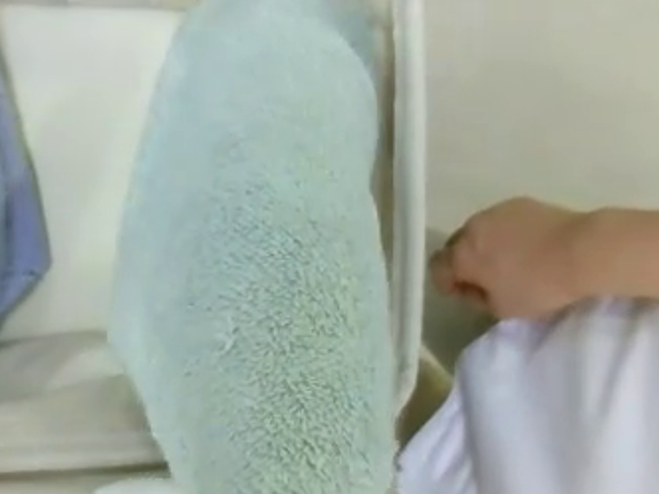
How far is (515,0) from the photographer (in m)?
1.319

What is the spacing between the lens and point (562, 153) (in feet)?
4.484

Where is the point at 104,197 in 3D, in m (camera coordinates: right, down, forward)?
(-0.112, -0.026, 0.349)

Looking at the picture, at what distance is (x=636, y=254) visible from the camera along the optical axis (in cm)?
37.4

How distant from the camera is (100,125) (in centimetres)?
34.5

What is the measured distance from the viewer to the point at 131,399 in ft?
0.931

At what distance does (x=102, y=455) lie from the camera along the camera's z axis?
24.3cm

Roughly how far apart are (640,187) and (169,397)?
4.840 feet

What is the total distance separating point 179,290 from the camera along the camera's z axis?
0.433 feet

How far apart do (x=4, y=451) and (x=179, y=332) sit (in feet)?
0.495

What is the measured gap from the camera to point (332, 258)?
13.1cm

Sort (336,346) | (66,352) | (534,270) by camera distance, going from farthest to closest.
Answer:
(534,270) > (66,352) > (336,346)

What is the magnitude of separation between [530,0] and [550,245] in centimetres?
107.1

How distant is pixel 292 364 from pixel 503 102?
1.288m

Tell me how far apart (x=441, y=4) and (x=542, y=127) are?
306mm

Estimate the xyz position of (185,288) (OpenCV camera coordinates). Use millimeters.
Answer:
(-27, 8, 131)

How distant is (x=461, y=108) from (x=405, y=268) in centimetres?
108.5

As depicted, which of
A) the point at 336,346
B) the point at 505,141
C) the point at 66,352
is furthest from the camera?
the point at 505,141

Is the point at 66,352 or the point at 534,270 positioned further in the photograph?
the point at 534,270

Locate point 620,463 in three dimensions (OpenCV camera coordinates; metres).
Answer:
(0.141, 0.101, 0.315)

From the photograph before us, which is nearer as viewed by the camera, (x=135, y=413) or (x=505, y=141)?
(x=135, y=413)

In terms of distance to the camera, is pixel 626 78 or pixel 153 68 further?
pixel 626 78

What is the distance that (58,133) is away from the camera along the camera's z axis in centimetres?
34.1
